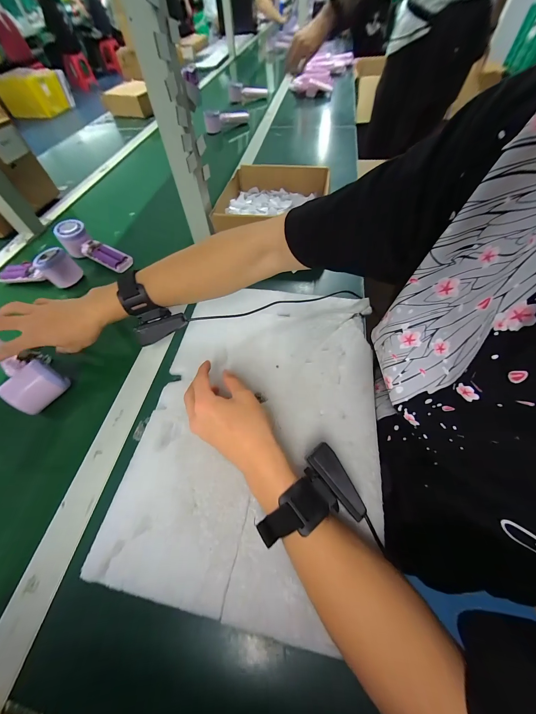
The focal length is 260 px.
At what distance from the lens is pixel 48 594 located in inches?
9.87

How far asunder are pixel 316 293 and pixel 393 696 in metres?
0.42

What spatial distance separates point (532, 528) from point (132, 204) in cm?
90.6

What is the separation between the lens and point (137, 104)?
94.1 centimetres

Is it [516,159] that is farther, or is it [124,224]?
[124,224]

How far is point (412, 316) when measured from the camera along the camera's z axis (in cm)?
24.0

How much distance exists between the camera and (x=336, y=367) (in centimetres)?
35.5

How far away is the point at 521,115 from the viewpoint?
156mm

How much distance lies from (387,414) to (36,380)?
1.544 feet

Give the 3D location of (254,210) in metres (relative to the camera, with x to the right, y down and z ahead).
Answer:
(-0.029, -0.309, 0.529)

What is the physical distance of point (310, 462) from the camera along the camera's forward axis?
26.2 cm

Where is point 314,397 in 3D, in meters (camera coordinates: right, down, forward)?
(0.061, 0.053, 0.338)

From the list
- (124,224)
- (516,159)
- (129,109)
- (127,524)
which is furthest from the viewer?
(129,109)

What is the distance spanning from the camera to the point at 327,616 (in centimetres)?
20.8

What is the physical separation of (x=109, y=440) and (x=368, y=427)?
323 mm

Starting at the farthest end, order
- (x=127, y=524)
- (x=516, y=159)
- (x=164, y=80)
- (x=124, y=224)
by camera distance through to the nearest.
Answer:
(x=124, y=224) > (x=164, y=80) > (x=127, y=524) > (x=516, y=159)

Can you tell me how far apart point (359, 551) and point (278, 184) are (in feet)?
2.17

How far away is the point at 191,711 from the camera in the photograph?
223mm

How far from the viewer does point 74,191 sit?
677 millimetres

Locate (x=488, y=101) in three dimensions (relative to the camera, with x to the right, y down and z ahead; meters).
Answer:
(0.147, -0.171, 0.170)

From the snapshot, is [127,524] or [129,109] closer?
[127,524]

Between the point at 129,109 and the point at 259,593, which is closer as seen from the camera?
the point at 259,593

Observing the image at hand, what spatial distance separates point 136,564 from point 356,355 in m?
0.34
